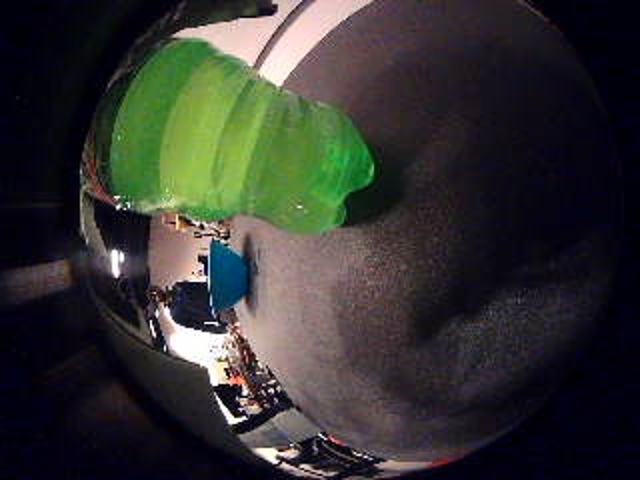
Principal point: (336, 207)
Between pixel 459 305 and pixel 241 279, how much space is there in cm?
34.7

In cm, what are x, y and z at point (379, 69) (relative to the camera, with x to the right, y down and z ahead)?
(2.7, -12.6, 10.9)

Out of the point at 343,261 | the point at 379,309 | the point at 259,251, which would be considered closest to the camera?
the point at 379,309

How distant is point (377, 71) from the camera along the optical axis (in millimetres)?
110

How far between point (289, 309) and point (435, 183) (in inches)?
6.42

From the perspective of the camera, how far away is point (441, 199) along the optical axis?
6.1 cm

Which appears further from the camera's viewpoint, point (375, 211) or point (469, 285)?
point (375, 211)

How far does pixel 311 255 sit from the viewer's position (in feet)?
0.377

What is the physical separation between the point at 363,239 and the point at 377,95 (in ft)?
0.359

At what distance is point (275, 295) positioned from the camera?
5.88 inches

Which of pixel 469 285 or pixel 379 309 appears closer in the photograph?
pixel 469 285

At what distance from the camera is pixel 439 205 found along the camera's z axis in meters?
0.061

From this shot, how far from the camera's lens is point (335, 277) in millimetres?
93

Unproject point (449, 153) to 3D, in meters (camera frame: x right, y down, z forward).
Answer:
(0.047, -0.024, 0.062)

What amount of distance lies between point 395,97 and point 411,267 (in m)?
0.108

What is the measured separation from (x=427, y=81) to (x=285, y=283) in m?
0.209

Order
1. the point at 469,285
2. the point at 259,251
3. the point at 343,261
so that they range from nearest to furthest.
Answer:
the point at 469,285 < the point at 343,261 < the point at 259,251

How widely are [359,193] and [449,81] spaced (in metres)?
0.093

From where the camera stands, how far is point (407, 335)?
0.180 feet

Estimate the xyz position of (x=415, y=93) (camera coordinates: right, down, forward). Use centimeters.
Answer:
(4.2, -7.3, 8.0)

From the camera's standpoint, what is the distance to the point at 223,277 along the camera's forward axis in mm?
203

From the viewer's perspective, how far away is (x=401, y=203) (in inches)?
2.92

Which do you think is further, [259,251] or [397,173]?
[259,251]
